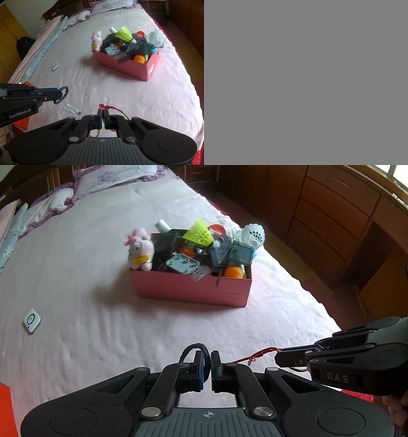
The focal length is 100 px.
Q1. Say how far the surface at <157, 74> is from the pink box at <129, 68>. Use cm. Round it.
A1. about 12 cm

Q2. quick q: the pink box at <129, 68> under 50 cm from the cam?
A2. yep

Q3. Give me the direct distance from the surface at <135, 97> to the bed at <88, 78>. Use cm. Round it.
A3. about 25 cm

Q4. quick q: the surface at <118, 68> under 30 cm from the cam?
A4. nope

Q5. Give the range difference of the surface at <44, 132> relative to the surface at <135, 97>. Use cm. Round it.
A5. about -29 cm

